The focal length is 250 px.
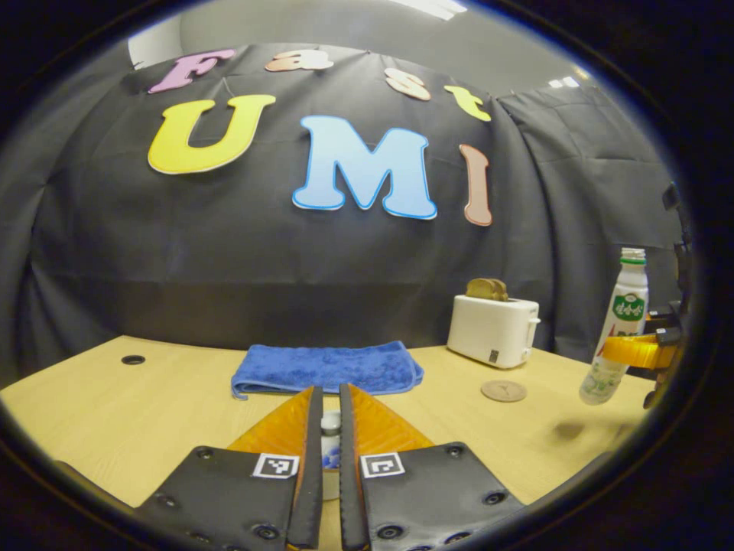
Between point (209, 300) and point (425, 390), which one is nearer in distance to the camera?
point (425, 390)

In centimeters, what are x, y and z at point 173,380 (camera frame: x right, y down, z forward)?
(-32.9, 21.2, 28.9)

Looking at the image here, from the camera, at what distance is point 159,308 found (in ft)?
1.364

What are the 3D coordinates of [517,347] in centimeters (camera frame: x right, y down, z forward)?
(32.7, 16.5, 42.7)

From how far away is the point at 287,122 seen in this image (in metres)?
0.493

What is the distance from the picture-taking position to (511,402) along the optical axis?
30.9 cm

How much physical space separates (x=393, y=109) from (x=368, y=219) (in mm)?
447

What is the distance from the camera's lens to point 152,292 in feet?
1.323

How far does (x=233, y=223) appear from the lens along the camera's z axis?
46.2cm

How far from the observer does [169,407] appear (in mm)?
211

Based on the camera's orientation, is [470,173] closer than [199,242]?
No

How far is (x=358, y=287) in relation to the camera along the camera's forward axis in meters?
0.554

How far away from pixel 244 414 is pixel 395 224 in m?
0.538

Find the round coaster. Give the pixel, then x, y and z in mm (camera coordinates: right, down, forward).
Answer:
[503,391], at (259, 229, 346)

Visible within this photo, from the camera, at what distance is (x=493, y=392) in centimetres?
34.9

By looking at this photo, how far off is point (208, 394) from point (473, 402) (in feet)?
1.426

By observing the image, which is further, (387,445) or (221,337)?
(221,337)

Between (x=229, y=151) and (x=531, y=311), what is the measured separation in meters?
0.791
